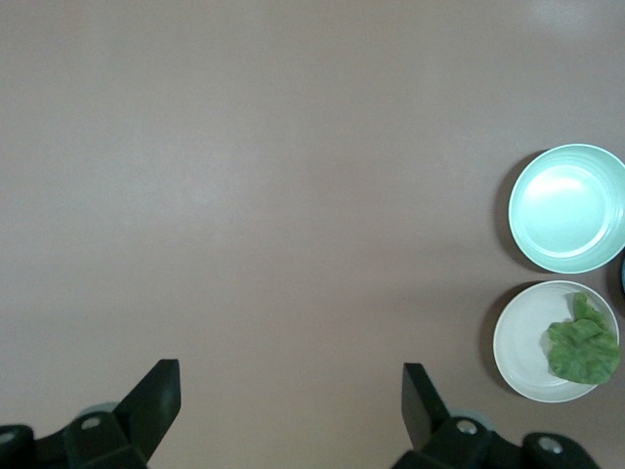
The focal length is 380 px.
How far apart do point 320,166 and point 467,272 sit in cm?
28.8

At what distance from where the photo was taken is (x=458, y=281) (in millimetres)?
606

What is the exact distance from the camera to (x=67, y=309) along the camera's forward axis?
606 mm

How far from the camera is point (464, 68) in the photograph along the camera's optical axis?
57.9 cm

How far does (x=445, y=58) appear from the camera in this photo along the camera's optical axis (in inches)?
22.74

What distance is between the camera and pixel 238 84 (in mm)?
580

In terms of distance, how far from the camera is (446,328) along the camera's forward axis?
2.008ft

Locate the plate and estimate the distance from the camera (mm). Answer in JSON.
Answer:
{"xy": [522, 343], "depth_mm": 610}

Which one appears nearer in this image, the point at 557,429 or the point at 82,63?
the point at 82,63

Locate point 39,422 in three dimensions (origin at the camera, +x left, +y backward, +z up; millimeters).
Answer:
(457, -622, -304)

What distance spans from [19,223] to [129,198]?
0.182 m

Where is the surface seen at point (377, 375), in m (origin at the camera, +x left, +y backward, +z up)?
(-0.101, -0.617, -0.224)

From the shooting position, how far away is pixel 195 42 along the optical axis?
0.575m

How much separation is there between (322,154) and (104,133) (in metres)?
0.341

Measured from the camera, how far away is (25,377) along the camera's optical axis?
2.020ft

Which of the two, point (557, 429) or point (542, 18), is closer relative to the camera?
point (542, 18)

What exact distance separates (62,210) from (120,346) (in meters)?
0.236
